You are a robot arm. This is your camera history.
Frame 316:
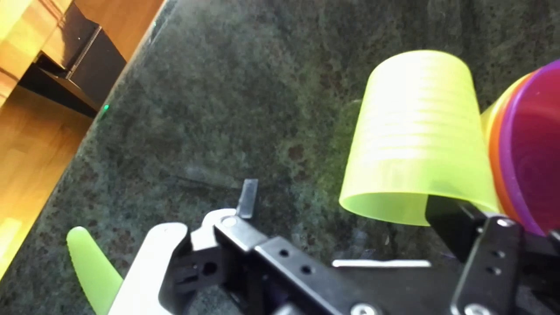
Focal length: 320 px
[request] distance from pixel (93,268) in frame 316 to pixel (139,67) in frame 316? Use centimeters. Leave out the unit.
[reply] 12.3
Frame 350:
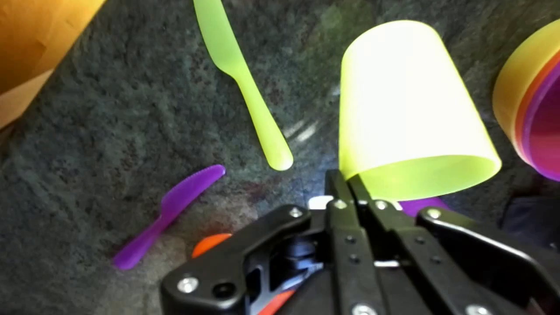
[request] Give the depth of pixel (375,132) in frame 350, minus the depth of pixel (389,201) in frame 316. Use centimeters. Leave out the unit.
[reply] -3.9
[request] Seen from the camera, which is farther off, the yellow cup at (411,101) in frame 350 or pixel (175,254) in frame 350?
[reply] pixel (175,254) in frame 350
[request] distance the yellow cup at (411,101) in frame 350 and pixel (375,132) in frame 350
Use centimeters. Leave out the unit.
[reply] 2.1
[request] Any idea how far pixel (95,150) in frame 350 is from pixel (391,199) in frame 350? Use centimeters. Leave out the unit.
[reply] 24.2
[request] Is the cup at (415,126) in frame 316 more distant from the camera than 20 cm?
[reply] no
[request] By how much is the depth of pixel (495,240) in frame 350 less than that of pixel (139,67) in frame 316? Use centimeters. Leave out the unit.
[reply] 10.2
